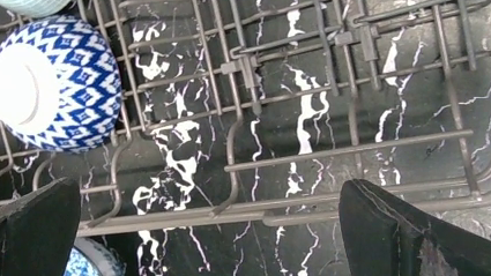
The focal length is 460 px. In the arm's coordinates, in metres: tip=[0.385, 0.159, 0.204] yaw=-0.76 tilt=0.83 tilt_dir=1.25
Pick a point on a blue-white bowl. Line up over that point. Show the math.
Blue-white bowl: at (52, 87)
Where the gripper would land: (327, 122)
Offset right in the picture ≈ -0.186 m
Offset up in the picture ≈ 0.023 m
Picture right, in the arm's axes = (cos(yaw), sin(yaw)) = (cos(-0.76), sin(-0.76)) = (0.725, -0.689)
Picture up, in the arm's axes = (-sin(yaw), cos(yaw)) = (0.689, 0.725)
Move = offset right × picture right + offset up × picture up = -0.186 × (0.725, -0.689) + 0.023 × (0.689, 0.725) = (-0.119, 0.145) m
New position = tip + move = (0.385, 0.159) + (-0.119, 0.145) = (0.266, 0.304) m
Distance to move = √((-0.119)² + 0.145²) = 0.188 m
Lined up before moving (within 0.02 m)? 0.188 ≥ 0.02, so no
